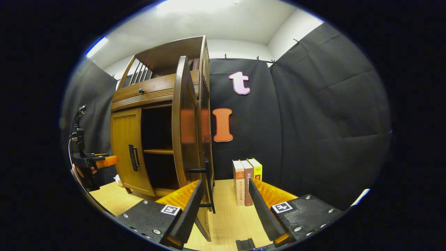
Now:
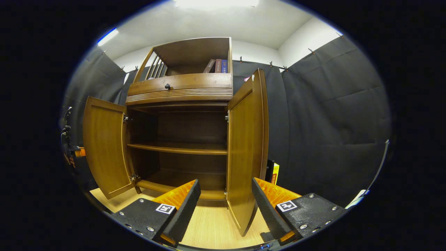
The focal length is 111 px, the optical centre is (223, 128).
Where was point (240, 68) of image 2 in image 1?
[225, 66]
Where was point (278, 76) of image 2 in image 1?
[266, 70]
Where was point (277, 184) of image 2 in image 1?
[273, 184]
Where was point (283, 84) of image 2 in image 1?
[272, 78]
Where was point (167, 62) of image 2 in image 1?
[150, 67]
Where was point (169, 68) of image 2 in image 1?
[154, 72]
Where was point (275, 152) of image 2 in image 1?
[268, 150]
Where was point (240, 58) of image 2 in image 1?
[225, 56]
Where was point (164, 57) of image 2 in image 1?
[148, 62]
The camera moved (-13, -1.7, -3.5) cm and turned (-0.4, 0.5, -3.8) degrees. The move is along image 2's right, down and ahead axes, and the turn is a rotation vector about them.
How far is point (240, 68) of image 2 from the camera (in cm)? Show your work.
In image 1: (225, 66)
Lens distortion: too large to triangulate
Estimated depth ~ 107.6 cm
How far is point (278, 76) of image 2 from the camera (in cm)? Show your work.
In image 1: (266, 70)
Lens distortion: too large to triangulate
Estimated depth ~ 106.8 cm
